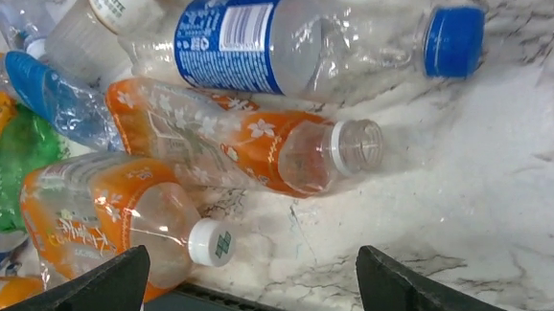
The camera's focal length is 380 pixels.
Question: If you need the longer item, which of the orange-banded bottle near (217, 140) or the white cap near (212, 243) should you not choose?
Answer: the white cap

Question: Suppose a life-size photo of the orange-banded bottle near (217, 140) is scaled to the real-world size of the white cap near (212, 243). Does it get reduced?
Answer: yes

